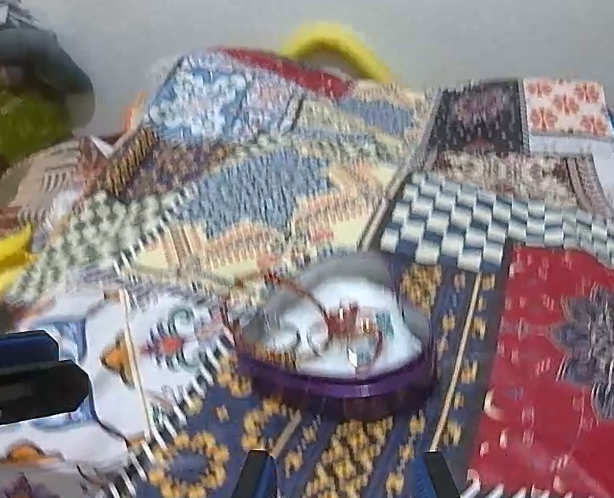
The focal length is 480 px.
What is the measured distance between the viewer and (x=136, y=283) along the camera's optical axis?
337mm

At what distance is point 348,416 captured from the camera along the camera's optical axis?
0.223 metres

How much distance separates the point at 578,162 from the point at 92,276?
56.4 centimetres

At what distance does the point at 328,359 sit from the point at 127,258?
198 millimetres

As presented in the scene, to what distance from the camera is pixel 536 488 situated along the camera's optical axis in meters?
0.167

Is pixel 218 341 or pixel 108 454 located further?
pixel 218 341

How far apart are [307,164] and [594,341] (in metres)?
0.272

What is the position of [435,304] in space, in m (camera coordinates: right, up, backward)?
(0.076, -0.032, -0.280)

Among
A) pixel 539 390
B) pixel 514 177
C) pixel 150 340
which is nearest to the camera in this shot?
pixel 539 390

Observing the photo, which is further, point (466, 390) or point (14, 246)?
point (14, 246)

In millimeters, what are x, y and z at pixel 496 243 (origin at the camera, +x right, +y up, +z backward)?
(134, 8, -328)

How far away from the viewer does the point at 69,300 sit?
0.311m

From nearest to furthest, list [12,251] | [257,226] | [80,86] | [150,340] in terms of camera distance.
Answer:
[150,340] → [257,226] → [12,251] → [80,86]

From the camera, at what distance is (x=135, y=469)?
21.6 cm

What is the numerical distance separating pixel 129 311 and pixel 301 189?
160 millimetres

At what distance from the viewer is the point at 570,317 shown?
0.248 metres

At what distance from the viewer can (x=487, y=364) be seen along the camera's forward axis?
234 mm

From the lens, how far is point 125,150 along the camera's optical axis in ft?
2.026

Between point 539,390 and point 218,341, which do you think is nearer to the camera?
point 539,390

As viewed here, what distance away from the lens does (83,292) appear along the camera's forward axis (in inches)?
12.63

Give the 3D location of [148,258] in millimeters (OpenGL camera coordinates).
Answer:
(-121, -4, -360)

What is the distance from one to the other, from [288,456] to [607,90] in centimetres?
143.8

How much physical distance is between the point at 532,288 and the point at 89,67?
1787 millimetres
